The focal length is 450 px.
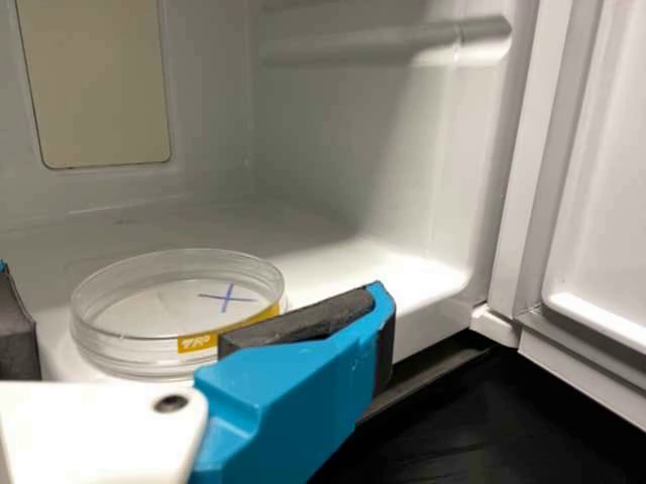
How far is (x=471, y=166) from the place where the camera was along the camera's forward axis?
0.257m

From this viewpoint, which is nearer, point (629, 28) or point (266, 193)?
point (629, 28)

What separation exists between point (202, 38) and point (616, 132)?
33.7cm

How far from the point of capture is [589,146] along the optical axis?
0.208 metres

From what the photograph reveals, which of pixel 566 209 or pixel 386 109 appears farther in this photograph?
pixel 386 109

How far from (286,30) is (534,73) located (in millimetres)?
223

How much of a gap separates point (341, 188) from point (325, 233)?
3.8cm

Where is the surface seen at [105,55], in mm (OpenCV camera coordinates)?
(-171, -146, 364)

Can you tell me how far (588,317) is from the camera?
8.43 inches

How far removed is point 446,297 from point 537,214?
6.8 cm

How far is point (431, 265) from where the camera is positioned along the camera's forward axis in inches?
11.41

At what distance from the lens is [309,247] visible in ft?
1.078

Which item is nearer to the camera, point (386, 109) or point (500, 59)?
point (500, 59)

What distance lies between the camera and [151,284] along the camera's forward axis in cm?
24.7

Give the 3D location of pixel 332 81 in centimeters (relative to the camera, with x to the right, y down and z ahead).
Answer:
(1.0, -11.9, 34.4)

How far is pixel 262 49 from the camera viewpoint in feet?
1.354

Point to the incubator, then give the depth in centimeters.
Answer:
(333, 151), 35.8 centimeters

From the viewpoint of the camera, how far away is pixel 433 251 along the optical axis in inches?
11.39
